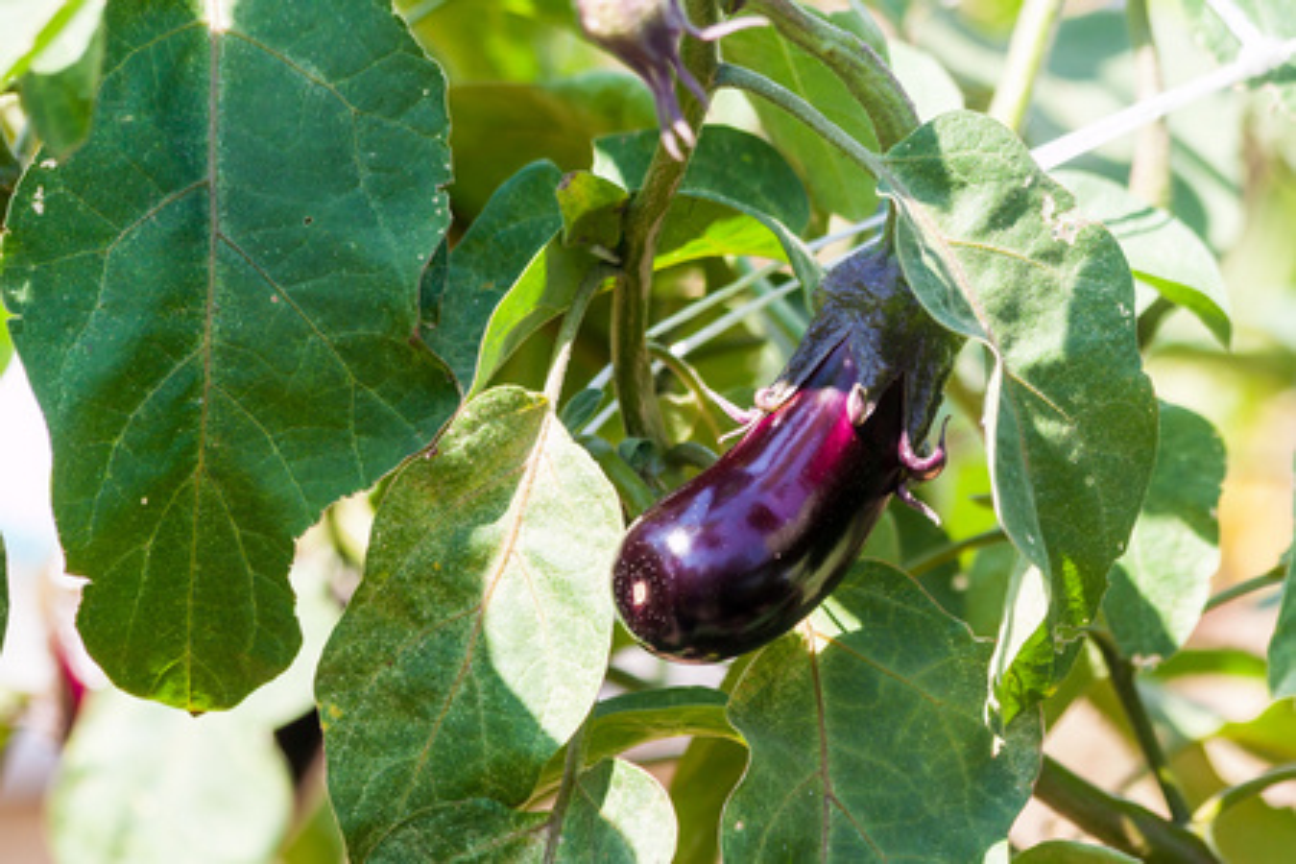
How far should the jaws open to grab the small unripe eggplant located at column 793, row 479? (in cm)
3.9 centimetres
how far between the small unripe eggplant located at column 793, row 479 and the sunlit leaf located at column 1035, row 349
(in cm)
6.8 centimetres
